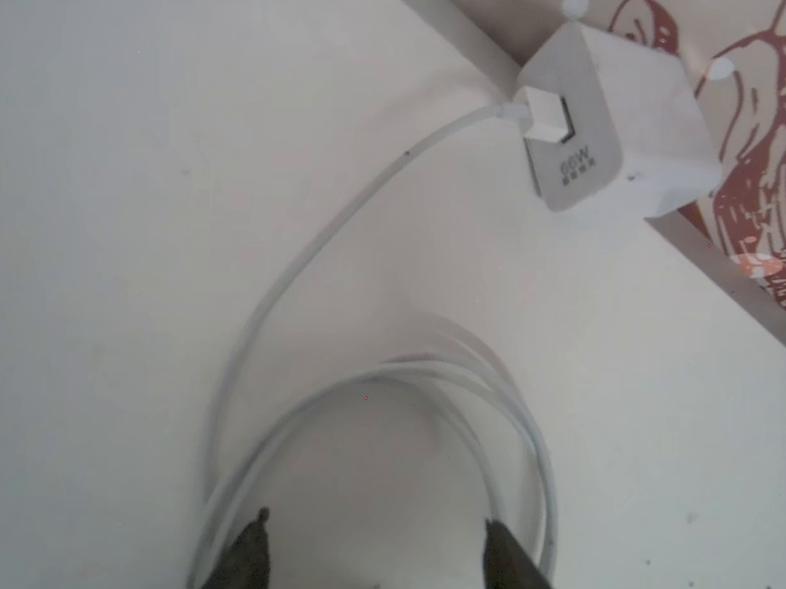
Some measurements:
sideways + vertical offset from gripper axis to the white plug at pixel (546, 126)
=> 0.051m right and 0.073m up, roughly.
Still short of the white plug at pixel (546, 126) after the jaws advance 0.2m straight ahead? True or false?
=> False
